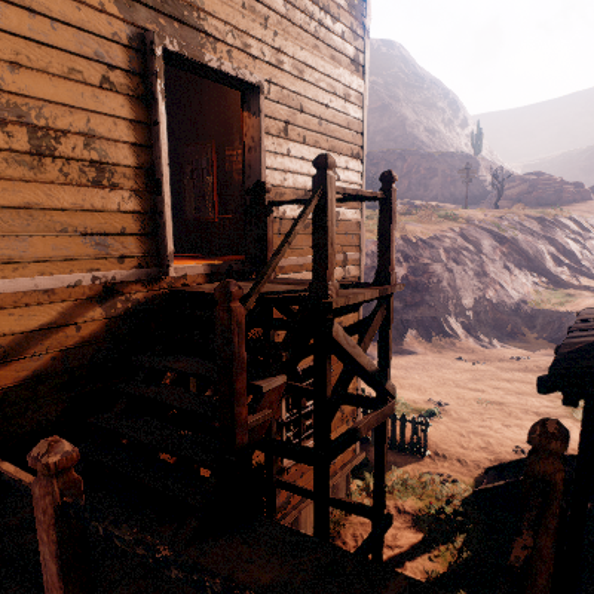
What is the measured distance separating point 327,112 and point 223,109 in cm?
357

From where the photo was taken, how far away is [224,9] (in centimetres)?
565

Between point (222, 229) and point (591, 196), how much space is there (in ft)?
152

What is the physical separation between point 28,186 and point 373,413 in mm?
3916

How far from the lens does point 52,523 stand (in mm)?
1802

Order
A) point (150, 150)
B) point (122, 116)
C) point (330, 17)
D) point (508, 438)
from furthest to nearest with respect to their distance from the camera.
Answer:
point (508, 438) > point (330, 17) > point (150, 150) > point (122, 116)

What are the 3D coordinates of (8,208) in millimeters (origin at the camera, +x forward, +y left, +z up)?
(3725, 2282, 685)

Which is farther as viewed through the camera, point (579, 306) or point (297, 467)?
point (579, 306)

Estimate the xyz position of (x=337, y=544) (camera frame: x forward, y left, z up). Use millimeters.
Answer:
(8137, -717, -4412)

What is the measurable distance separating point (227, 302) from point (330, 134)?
547 cm

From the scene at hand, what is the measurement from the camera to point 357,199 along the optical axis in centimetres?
533

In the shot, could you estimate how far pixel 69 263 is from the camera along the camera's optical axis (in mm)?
4166

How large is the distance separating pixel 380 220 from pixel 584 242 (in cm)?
3189

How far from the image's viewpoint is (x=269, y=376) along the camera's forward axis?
3.74 metres

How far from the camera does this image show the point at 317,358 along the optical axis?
13.6ft

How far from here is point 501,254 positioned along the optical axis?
2862 cm

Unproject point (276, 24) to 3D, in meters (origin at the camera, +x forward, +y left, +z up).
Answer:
(6.50, 0.28, 3.51)

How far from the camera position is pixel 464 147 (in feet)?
246

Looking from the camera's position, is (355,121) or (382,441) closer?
(382,441)

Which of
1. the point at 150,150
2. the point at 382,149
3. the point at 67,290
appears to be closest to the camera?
the point at 67,290

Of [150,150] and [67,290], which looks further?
[150,150]

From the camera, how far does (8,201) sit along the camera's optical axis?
3.71 m

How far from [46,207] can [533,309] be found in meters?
26.1
